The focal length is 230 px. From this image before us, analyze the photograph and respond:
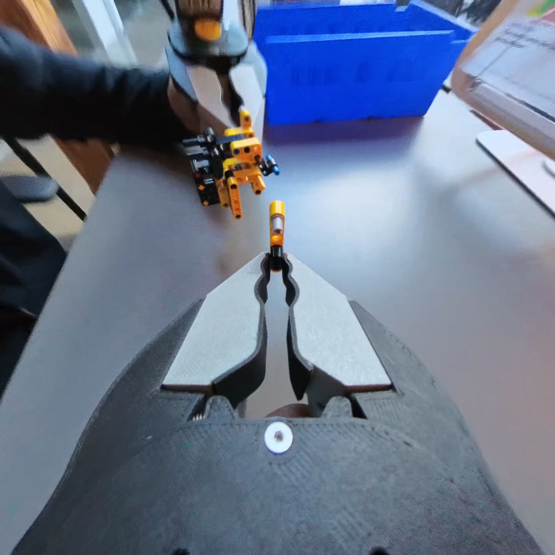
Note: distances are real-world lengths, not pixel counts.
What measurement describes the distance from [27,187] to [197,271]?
19.10 inches

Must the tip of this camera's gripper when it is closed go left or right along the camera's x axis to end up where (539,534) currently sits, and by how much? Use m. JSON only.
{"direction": "right", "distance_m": 0.141}

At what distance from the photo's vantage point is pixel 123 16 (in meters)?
4.060

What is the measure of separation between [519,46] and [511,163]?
12.4cm

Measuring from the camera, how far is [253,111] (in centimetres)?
21.2

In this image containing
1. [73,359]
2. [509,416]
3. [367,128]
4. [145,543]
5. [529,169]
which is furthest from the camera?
[367,128]

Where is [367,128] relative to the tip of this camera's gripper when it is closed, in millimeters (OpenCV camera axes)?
(147, -227, 224)

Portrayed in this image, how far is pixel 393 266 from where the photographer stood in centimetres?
22.6

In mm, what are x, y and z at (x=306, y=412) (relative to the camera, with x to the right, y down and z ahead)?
(20, 92, 159)

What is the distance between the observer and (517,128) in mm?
241

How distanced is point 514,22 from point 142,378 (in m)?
0.473

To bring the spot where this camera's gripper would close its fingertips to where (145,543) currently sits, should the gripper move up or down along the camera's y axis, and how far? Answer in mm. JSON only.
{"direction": "down", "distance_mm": 56}

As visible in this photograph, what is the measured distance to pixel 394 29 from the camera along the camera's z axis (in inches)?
17.24

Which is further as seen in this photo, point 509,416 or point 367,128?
point 367,128

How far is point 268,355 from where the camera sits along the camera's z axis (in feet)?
0.594

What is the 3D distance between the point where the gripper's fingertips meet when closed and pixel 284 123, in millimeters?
336

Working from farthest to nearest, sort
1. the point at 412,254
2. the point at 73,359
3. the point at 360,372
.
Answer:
the point at 412,254 > the point at 73,359 > the point at 360,372

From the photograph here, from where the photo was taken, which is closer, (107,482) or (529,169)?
(107,482)

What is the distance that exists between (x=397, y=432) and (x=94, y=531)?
6.0cm

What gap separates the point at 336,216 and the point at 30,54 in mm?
386

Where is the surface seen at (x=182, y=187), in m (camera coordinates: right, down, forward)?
(-0.123, -0.117, 0.301)

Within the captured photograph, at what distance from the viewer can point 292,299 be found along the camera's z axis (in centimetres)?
10.5

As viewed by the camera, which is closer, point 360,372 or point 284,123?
point 360,372

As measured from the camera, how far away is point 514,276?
0.217 metres

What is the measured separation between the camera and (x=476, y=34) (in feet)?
0.947

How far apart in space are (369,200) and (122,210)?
295mm

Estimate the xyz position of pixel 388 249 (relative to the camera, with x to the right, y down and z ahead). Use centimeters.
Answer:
(11.3, -2.9, 23.8)
